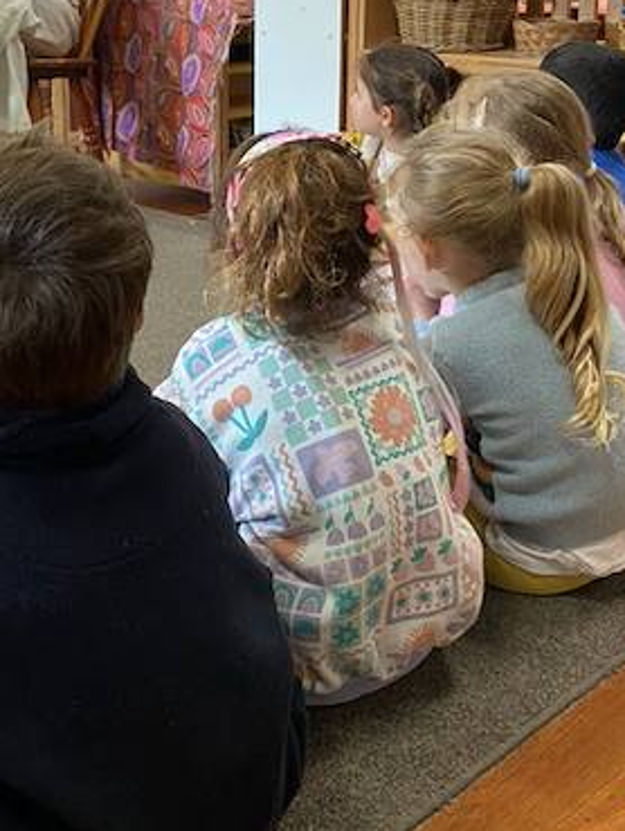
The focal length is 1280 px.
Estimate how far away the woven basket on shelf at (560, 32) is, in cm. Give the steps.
Edges: (513, 37), (599, 37)
Real span ≈ 17.8 cm
Apparent span = 599 - 513 = 86 px
Distance = focal length · real span / apparent span = 1280 · 17.8 / 86 = 264.9 cm
